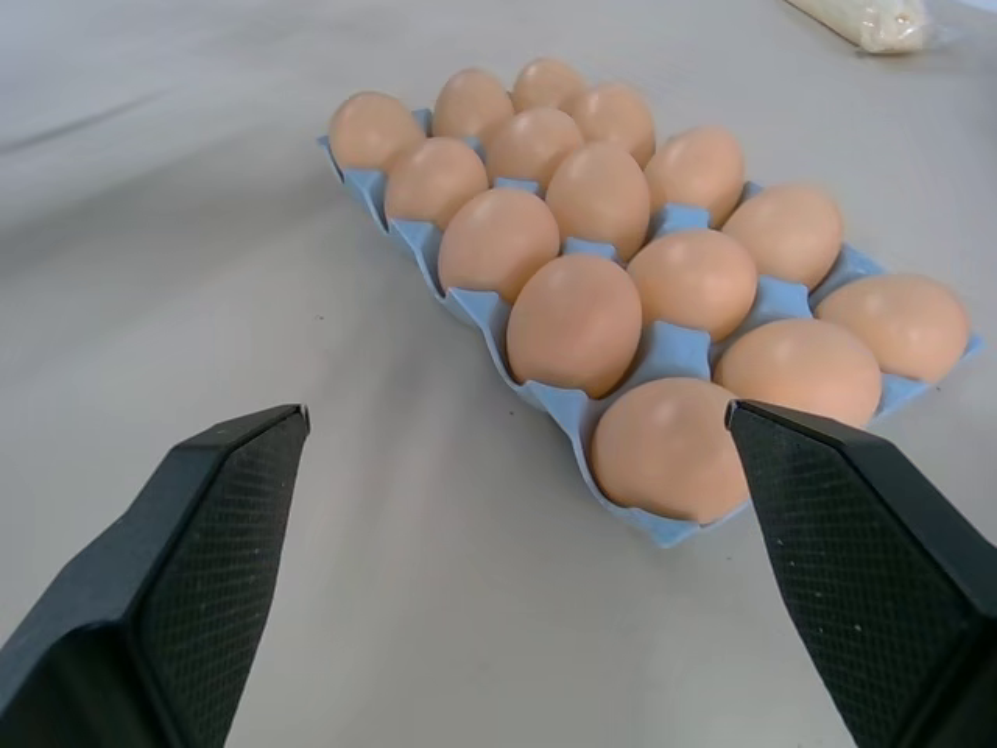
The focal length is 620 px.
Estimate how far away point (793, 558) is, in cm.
8.3
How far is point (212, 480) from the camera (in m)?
0.069
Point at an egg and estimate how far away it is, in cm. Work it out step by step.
Position in the image: (572, 321)
Edges: (561, 387), (590, 256)
Size in the image = sqrt((590 - 561)**2 + (387 - 256)**2) = 134 px
Actual size ~ 4.1 cm
Distance = focal length * actual size / size in the image = 620 * 4.1 / 134 = 19.0 cm
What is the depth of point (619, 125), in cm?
26.8
